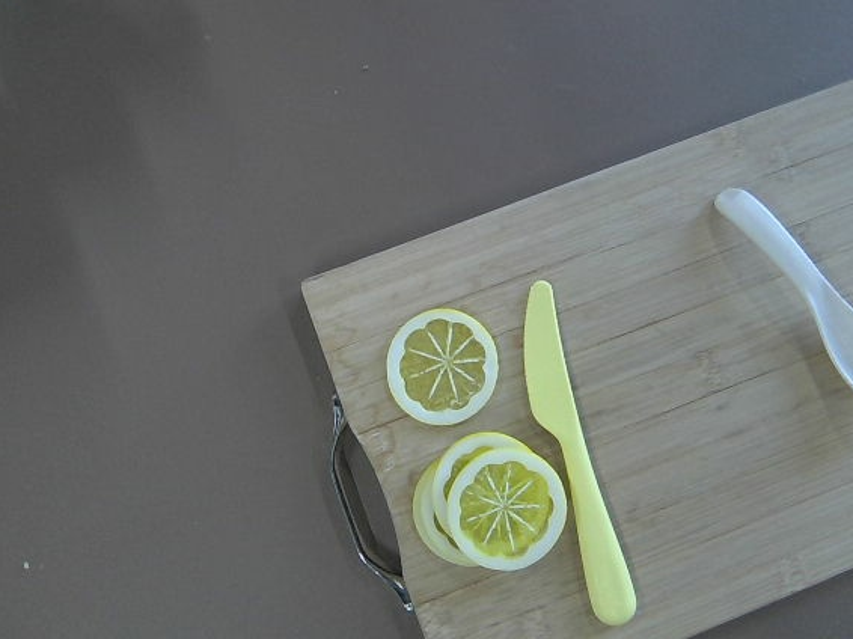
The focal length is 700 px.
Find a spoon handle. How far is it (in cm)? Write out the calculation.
Pixel: (748, 213)
Edge pixels: (724, 190), (819, 288)
Size in pixels = sqrt((819 - 724)^2 + (288 - 190)^2) = 136 px
True size ≈ 6.9 cm
Distance from the camera = focal length * true size / size in pixels = 700 * 6.9 / 136 = 35.5 cm
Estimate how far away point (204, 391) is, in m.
0.372
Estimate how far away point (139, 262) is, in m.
0.379
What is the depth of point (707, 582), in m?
0.356
